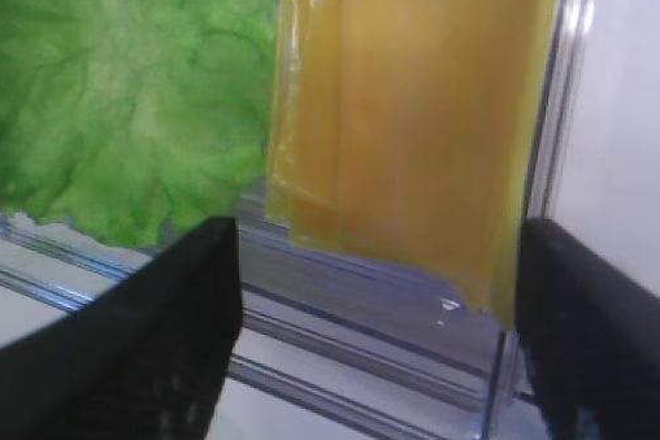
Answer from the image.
<question>Distance and direction, both horizontal and vertical, from the gripper's aim to the lettuce? A rough figure will do.</question>
<answer>9 cm left, then 3 cm up</answer>
<question>What's the distance from my viewpoint to the lettuce? A rough figure will do.</question>
<answer>21 cm</answer>
